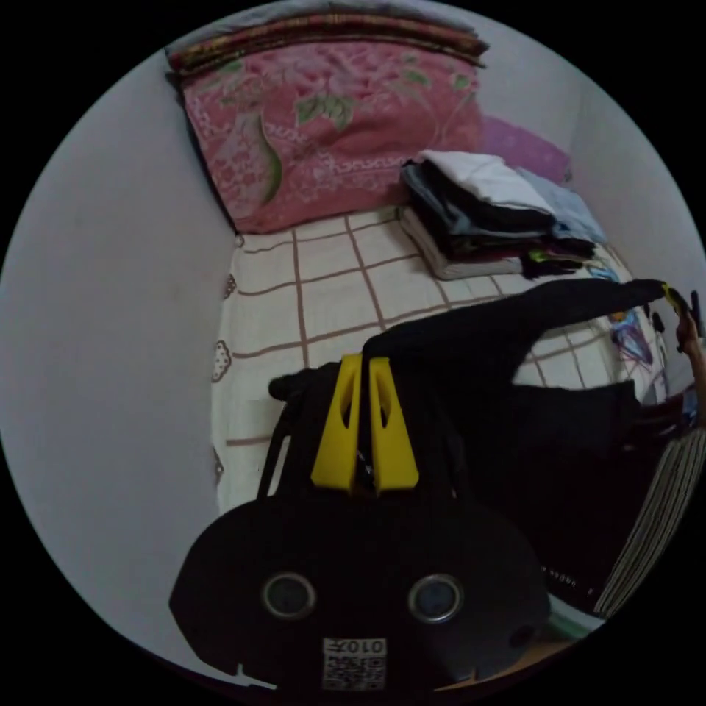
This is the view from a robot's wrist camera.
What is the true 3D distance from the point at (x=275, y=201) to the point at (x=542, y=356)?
Approx. 1118 millimeters.

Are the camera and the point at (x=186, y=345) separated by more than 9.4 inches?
Yes.

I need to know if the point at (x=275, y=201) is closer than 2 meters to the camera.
Yes.

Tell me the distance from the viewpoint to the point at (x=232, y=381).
Approx. 531 millimeters.

